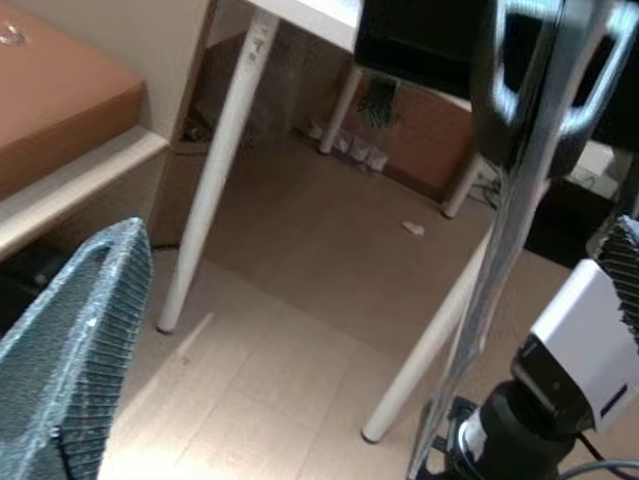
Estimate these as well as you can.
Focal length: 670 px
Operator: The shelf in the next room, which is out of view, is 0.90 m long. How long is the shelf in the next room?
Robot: The shelf in the next room is 0.90 m long.
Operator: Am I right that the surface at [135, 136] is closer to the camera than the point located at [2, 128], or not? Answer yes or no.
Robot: no
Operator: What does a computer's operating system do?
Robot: It manages the computer's hardware and lets other programs run on it.
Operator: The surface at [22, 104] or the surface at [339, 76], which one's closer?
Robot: the surface at [22, 104]
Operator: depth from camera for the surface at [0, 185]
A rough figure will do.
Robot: approximately 81 centimeters
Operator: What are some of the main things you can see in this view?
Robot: White table legs, wooden floor, gripper fingers, cables
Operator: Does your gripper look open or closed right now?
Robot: Open
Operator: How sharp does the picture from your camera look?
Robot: Somewhat soft and grainy
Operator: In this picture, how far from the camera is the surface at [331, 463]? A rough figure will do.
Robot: approximately 124 centimeters
